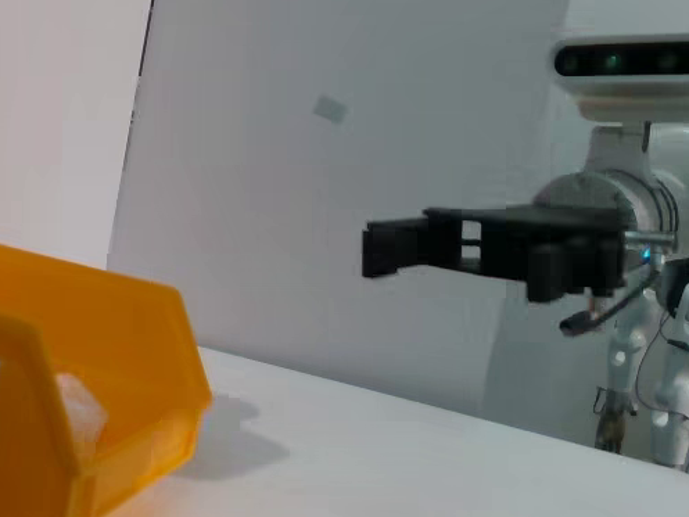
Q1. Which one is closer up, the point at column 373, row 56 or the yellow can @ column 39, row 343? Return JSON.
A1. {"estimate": "yellow can @ column 39, row 343"}

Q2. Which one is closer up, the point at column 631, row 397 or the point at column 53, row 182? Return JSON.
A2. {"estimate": "point at column 53, row 182"}

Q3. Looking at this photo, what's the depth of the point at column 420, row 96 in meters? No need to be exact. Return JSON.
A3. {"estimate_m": 0.81}

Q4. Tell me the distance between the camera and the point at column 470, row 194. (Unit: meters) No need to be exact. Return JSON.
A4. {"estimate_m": 0.81}

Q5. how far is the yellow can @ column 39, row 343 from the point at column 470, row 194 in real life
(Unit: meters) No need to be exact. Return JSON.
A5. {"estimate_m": 0.52}

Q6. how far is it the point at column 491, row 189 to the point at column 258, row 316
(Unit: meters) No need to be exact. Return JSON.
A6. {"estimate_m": 0.26}

